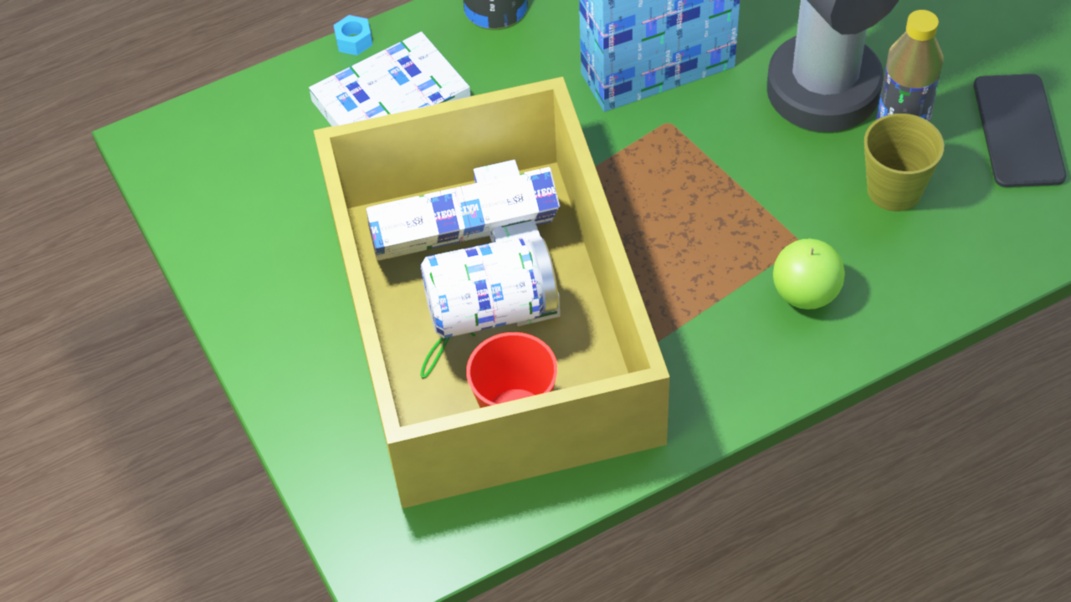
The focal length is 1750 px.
Distance of the box at (461, 213) relative to the phone at (1019, 130)?
Answer: 0.61m.
width of the phone?
Answer: 0.08m.
please estimate depth for the box at (461, 213)
Answer: 1.74m.
